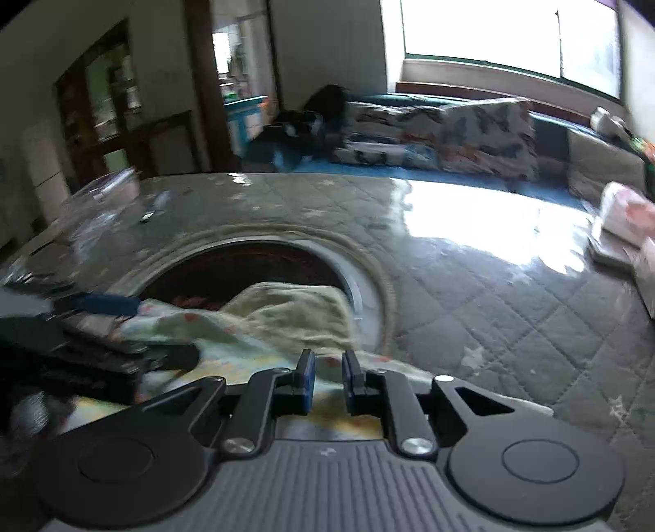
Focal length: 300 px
[INFO] the surface at (x=102, y=382) depth estimate (cm): 9.5
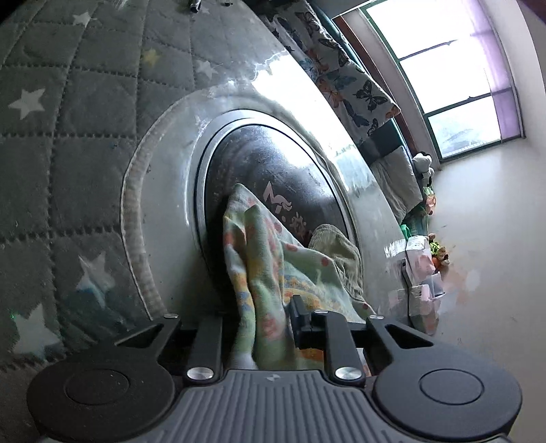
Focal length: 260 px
[INFO] the surface at (x=213, y=156) depth estimate (cm): 17.9
